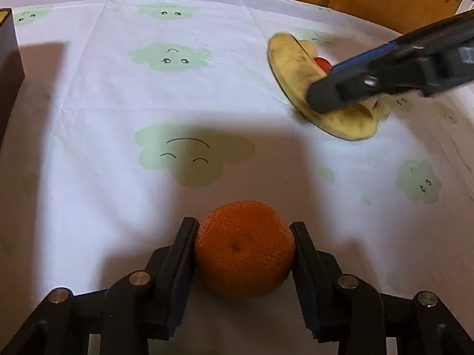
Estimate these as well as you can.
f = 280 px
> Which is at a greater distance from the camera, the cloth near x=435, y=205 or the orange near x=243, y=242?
cloth
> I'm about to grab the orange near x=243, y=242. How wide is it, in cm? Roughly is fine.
4
